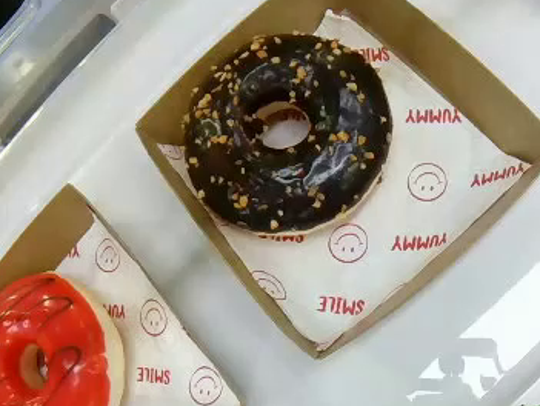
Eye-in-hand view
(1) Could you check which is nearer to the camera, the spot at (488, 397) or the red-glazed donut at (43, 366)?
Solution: Pretty sure it's the spot at (488, 397).
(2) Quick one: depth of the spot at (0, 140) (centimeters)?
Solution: I'd say 30.7 centimeters.
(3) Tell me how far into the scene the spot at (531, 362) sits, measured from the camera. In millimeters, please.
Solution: About 205 millimeters from the camera.
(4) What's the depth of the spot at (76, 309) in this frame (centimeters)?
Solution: Around 24.6 centimeters.
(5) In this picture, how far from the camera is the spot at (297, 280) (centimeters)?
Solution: 23.8 centimeters, roughly.
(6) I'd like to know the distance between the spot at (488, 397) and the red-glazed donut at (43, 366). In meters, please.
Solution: It comes to 0.209 meters.
